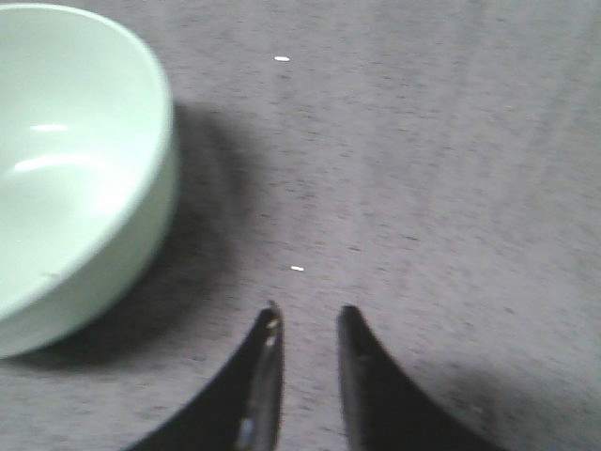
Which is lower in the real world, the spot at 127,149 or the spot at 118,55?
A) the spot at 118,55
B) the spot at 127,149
B)
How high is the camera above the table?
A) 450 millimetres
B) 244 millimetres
B)
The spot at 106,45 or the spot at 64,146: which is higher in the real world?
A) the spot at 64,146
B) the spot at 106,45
B)
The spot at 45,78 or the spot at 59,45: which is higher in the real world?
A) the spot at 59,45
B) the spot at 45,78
A)
